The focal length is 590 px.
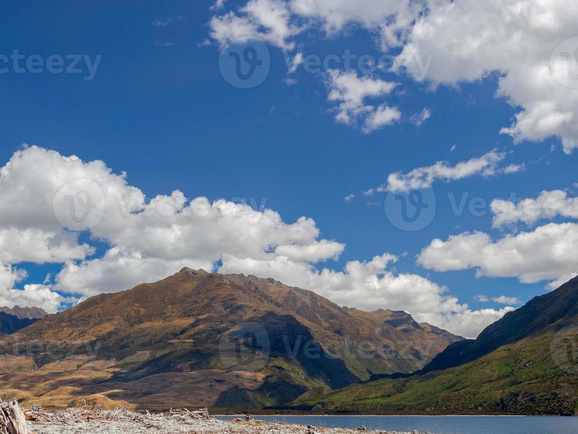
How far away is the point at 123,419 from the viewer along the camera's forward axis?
6666 centimetres

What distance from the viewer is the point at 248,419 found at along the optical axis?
73.8 m

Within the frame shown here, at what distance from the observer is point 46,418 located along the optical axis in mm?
58034

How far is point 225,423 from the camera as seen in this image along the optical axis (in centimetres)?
7103

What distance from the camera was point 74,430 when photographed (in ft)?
158

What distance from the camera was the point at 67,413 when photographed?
69.1 metres
